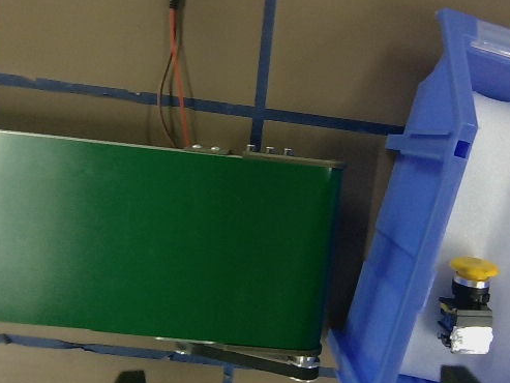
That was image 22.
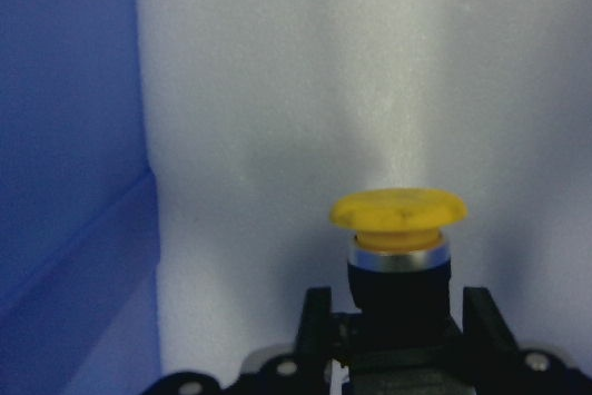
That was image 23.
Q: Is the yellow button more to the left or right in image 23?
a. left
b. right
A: b
